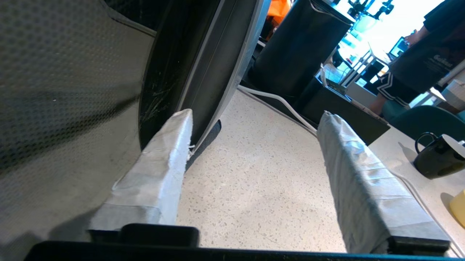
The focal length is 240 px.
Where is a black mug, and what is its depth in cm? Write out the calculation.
Location: (439, 156)
Opposite edges: (438, 137), (438, 177)
Apparent span = 177 - 137 = 40 px
True span ≈ 10.3 cm
Depth = focal length · true span / apparent span = 240 · 10.3 / 40 = 61.8 cm
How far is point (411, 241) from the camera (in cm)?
6.5
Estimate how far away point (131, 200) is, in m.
0.074
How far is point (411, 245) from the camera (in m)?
0.064
